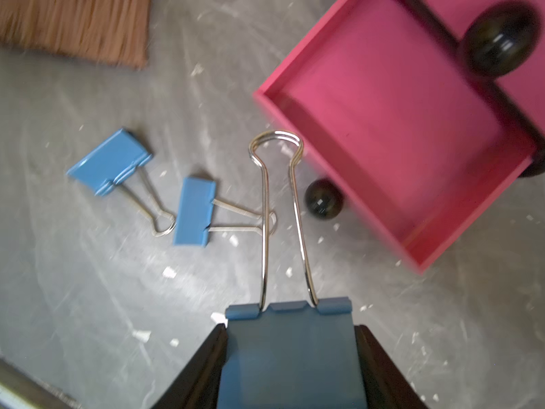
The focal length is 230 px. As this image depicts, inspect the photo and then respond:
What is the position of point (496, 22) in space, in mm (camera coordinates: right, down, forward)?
(104, -79, 100)

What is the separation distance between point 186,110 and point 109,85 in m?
0.065

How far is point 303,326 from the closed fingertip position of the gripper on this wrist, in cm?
1.5

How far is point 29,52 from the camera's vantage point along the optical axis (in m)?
0.202

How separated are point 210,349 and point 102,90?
218 mm

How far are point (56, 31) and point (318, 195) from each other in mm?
234

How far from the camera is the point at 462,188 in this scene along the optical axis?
7.13 inches

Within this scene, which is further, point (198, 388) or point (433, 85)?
point (433, 85)

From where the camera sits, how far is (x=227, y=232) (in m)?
0.203

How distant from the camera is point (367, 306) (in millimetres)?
202

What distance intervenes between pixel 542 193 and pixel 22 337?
0.474m

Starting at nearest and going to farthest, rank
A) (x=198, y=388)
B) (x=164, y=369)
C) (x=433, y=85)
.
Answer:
(x=198, y=388) < (x=433, y=85) < (x=164, y=369)

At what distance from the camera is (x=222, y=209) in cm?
20.3

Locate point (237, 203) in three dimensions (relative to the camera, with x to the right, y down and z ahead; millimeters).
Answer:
(-29, 0, 202)

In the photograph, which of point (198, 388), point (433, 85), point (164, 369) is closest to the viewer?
point (198, 388)

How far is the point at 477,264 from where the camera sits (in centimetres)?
20.0

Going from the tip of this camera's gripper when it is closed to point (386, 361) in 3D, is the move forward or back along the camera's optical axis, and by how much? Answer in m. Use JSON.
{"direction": "back", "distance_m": 0.025}

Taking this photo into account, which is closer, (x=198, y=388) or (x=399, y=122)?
(x=198, y=388)

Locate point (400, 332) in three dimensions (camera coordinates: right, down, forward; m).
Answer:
(0.117, 0.109, 0.202)

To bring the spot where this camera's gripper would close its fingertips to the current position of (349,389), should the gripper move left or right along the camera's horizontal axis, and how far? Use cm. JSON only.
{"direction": "right", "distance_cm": 1.8}

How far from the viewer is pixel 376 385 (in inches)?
2.61

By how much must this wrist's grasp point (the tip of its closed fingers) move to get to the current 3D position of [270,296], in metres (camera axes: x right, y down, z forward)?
(-0.008, 0.025, 0.108)

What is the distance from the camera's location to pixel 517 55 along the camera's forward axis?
0.097 meters

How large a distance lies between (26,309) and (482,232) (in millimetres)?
402

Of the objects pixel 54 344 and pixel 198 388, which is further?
pixel 54 344

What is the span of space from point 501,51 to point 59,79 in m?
0.300

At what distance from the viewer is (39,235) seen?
0.670ft
